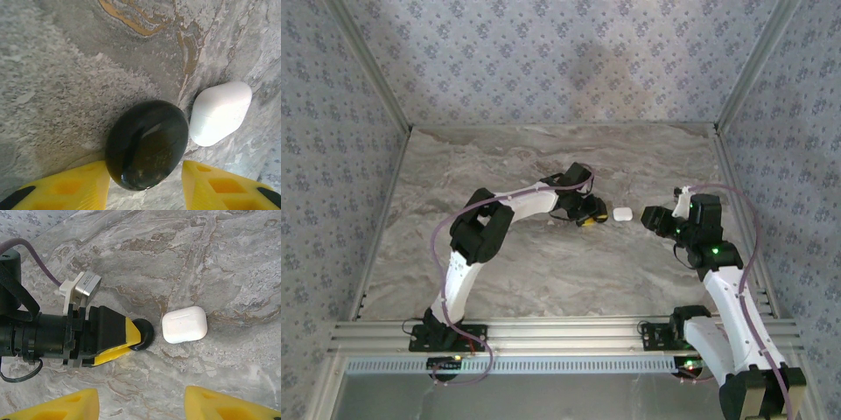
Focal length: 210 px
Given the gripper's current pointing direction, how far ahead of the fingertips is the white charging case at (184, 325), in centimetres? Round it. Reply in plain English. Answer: About 16 cm, forward only.
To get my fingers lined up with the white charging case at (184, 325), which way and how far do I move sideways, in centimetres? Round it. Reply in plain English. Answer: 6 cm right.
